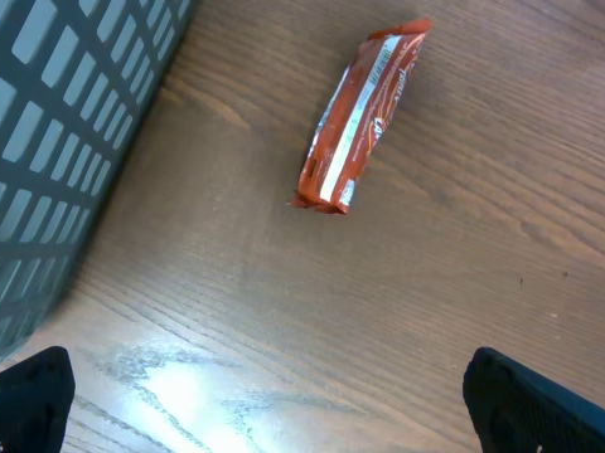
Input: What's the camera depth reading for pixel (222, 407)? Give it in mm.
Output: About 317 mm.
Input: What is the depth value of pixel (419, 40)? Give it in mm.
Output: About 325 mm.
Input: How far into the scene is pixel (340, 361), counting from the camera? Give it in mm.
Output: About 331 mm.
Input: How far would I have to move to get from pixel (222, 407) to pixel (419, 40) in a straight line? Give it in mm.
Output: About 325 mm.
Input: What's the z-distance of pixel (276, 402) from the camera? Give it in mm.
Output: About 322 mm.
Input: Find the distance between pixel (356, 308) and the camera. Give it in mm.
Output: About 336 mm.
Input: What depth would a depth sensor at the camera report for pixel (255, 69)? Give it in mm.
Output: About 346 mm.
